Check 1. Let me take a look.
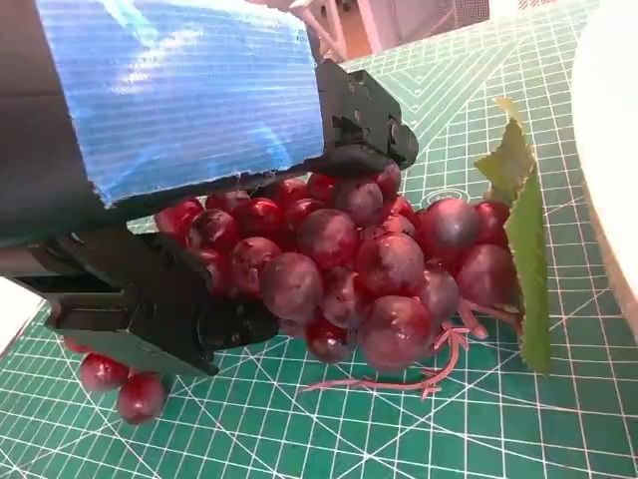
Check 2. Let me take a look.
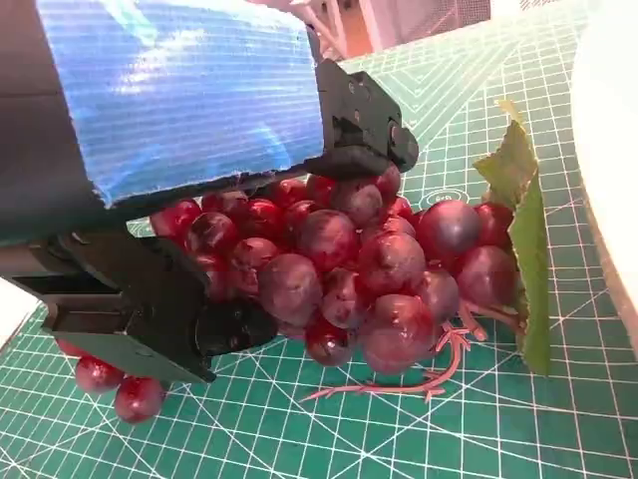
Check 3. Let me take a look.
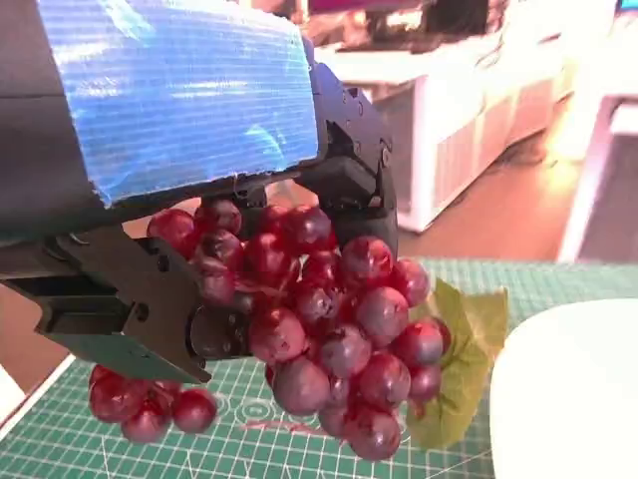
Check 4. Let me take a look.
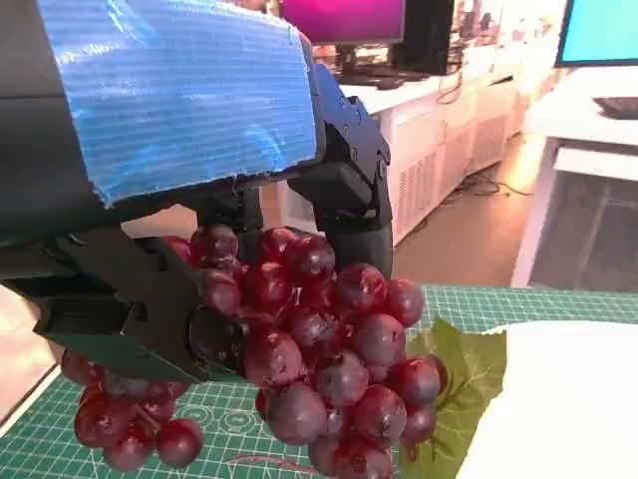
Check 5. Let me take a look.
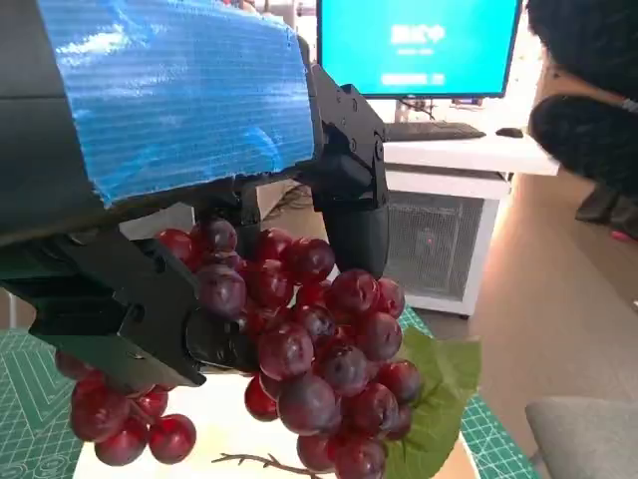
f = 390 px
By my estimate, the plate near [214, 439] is 29.8 centimetres from the camera.
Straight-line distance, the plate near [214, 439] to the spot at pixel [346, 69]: 117.6 centimetres.
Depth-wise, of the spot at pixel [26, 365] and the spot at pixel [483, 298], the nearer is the spot at pixel [26, 365].
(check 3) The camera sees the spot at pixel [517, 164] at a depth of 244.3 centimetres.
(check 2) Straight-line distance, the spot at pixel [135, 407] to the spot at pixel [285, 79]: 13.1 centimetres.
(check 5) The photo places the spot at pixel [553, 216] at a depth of 293.1 centimetres.
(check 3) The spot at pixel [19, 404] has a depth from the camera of 25.5 centimetres.
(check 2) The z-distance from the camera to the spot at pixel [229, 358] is 16.2 centimetres.
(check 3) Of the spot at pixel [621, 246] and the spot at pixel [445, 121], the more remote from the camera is the spot at pixel [445, 121].
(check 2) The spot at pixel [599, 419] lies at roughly 10.1 centimetres from the camera.
